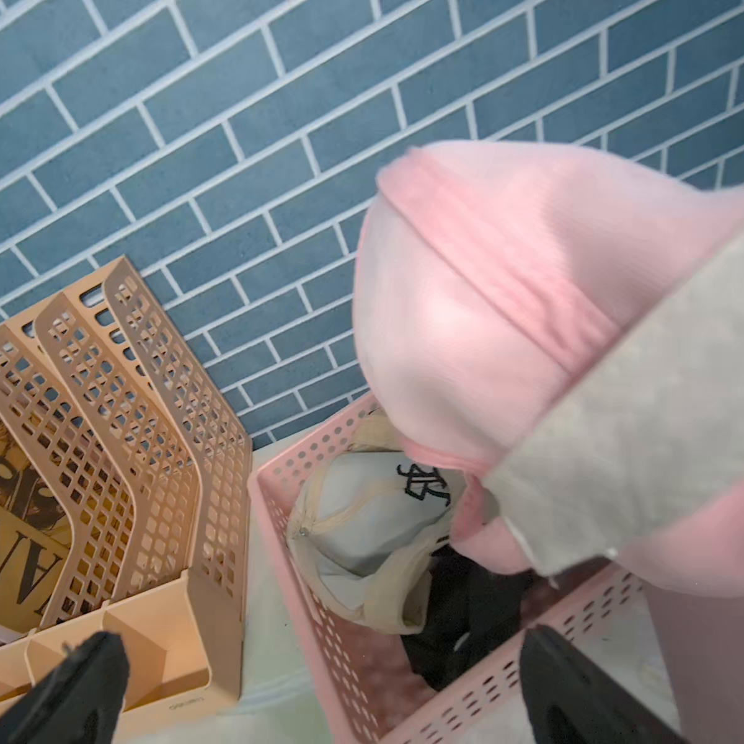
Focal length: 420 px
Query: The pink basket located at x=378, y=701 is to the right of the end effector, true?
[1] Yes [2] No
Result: [1]
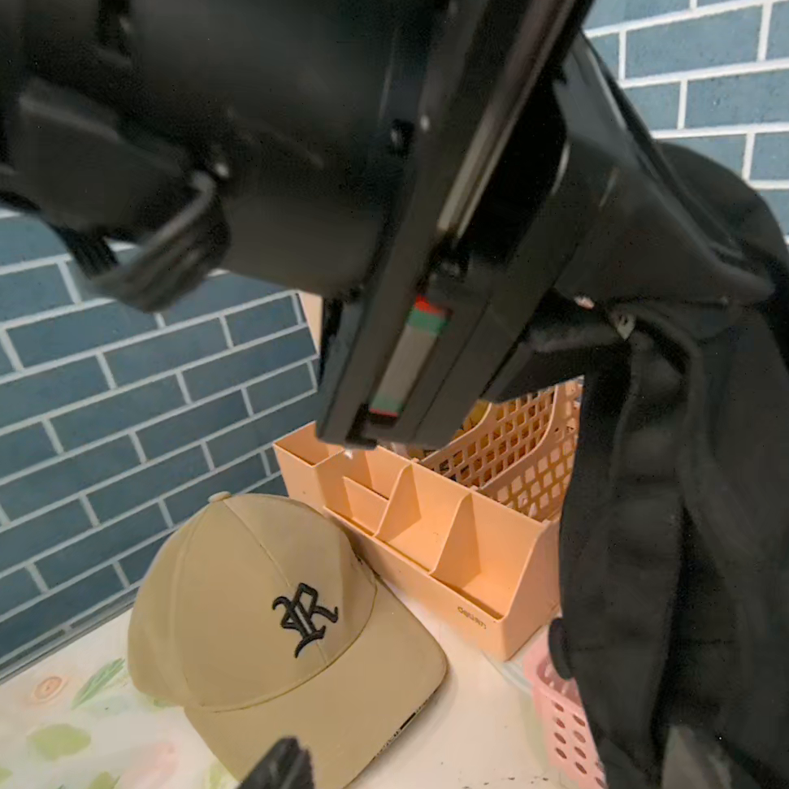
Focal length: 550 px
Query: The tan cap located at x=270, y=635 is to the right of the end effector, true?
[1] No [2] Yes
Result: [1]
